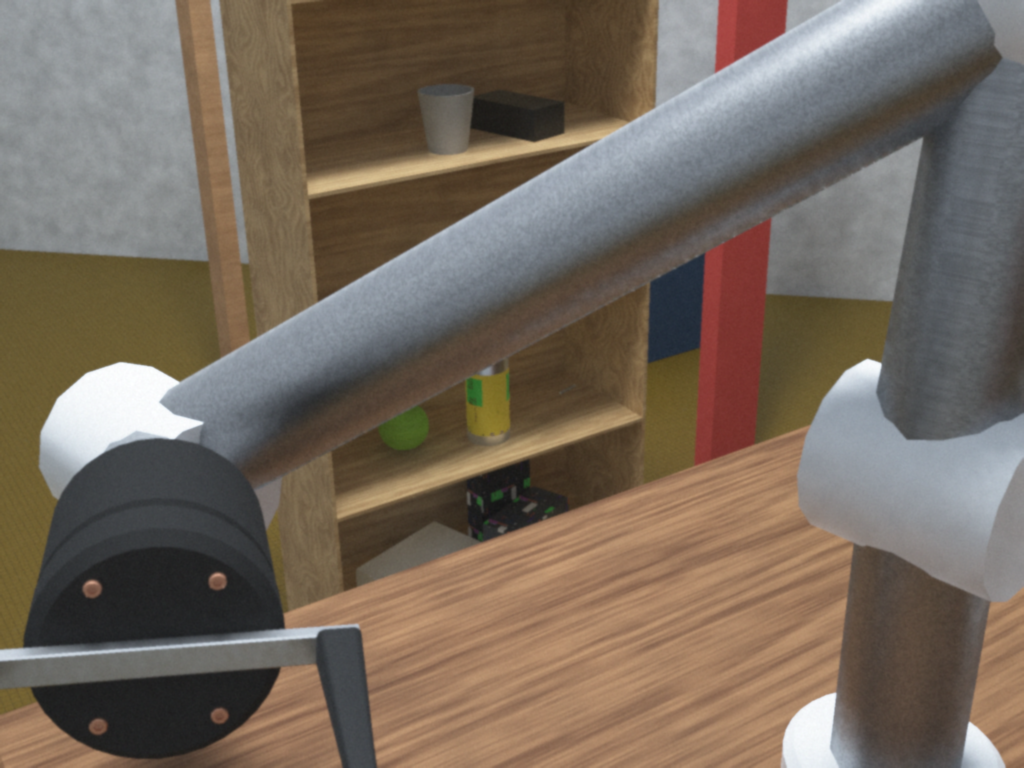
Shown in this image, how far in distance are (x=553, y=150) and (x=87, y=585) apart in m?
1.29

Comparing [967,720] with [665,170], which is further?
[967,720]

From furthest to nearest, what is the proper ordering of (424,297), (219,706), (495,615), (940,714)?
1. (495,615)
2. (940,714)
3. (424,297)
4. (219,706)

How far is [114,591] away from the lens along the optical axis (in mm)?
352

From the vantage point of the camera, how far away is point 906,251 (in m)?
0.43

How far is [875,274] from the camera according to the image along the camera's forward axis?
11.046 ft

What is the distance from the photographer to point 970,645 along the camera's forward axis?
1.532 feet

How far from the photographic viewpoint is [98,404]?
1.633 ft

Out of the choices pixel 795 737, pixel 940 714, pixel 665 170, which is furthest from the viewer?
pixel 795 737

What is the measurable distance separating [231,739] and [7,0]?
3.47 meters

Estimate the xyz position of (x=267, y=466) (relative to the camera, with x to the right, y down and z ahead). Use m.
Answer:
(-0.094, 0.032, 0.480)

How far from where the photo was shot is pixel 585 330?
1914mm

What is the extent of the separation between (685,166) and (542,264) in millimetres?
59

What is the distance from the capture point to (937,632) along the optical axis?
460 mm

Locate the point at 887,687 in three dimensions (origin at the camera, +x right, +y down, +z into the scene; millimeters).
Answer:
(143, 115, 476)

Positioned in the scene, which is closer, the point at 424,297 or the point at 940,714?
the point at 424,297

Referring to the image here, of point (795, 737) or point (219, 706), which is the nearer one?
point (219, 706)

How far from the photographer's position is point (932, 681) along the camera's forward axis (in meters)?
0.47

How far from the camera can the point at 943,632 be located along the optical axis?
1.508 ft

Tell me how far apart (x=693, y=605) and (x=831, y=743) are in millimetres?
160

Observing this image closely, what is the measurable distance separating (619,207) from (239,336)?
230.0 cm

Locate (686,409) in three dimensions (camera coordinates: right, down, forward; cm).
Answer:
(39.3, 5.7, 282.5)
